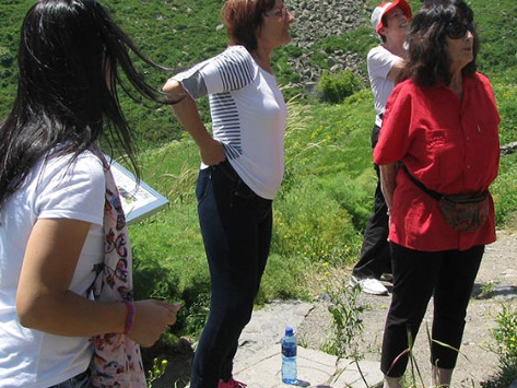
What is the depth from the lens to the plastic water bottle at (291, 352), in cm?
392.1
